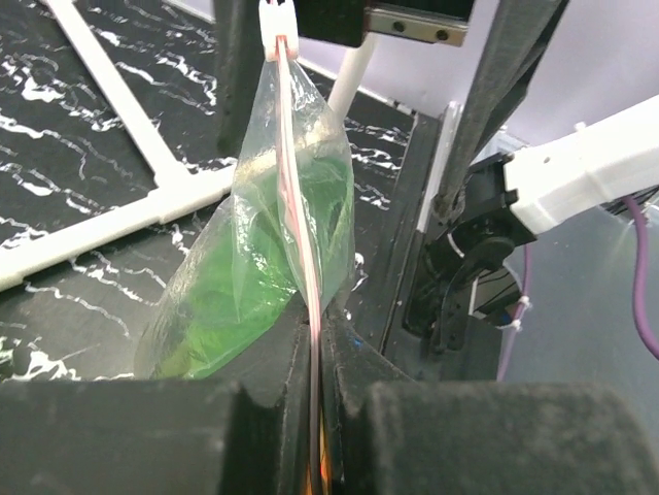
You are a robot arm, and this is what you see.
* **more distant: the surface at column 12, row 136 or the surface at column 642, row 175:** surface at column 12, row 136
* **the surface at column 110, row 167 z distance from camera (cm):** 46.3
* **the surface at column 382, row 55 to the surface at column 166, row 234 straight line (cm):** 41.8
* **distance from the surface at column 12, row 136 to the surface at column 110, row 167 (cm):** 10.0
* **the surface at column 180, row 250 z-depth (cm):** 44.1
